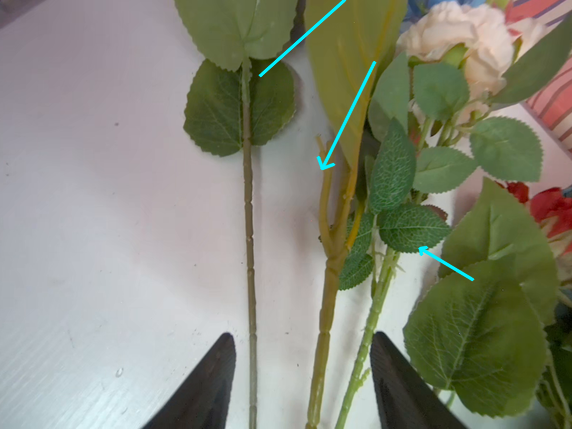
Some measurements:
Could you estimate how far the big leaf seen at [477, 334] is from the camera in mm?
141 mm.
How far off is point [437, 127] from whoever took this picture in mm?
163 mm.
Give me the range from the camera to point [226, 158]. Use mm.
162 mm.
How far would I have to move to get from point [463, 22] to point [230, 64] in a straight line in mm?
141 mm.
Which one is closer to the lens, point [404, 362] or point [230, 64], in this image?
Point [404, 362].
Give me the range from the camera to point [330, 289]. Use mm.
126 mm.
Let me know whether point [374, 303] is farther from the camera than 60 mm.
Yes.
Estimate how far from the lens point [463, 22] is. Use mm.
132 mm.
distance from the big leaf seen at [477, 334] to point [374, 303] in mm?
65 mm.
